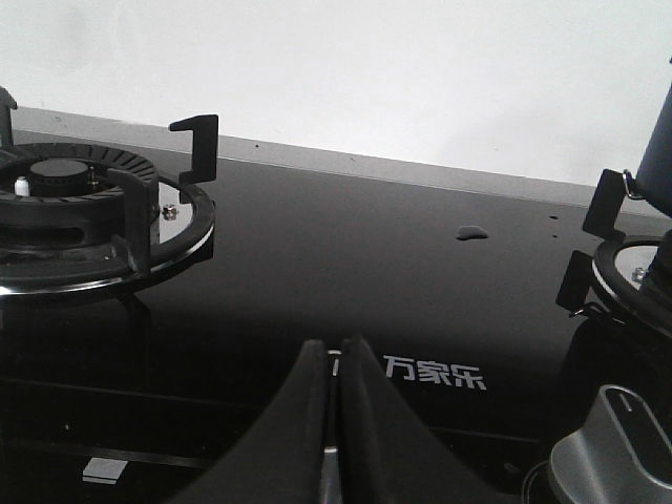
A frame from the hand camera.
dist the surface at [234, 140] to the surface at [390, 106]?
167mm
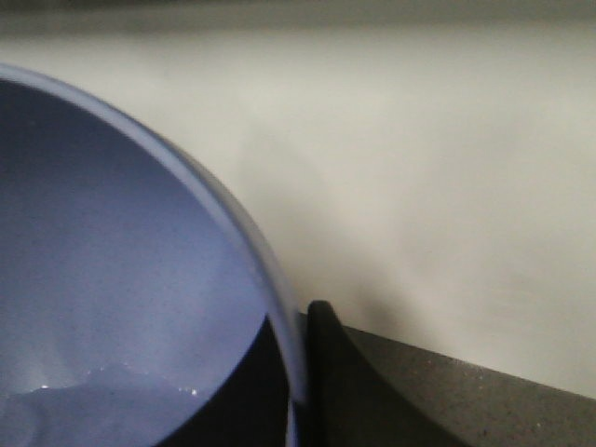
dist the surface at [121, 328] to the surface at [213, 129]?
261mm
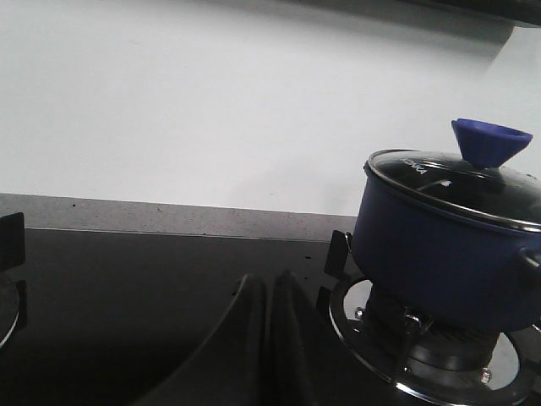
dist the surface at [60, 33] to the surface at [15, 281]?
264mm
